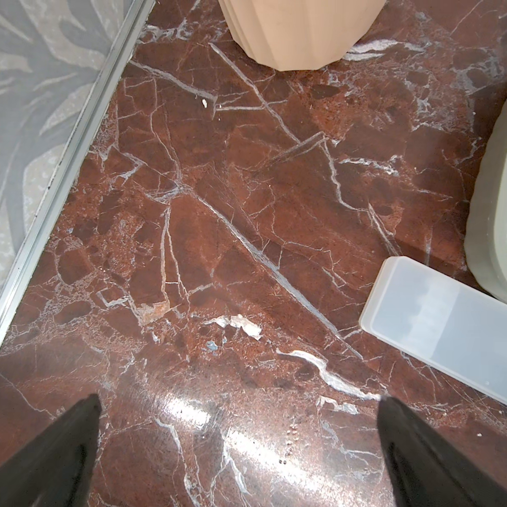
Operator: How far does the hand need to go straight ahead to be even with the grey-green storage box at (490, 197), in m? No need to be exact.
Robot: I'd say 0.15 metres.
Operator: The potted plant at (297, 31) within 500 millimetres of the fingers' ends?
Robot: yes
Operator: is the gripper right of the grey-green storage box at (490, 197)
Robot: no
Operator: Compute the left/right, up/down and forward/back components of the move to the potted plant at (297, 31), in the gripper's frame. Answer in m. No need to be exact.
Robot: Move the gripper 0.05 metres to the right, 0.13 metres up and 0.21 metres forward.
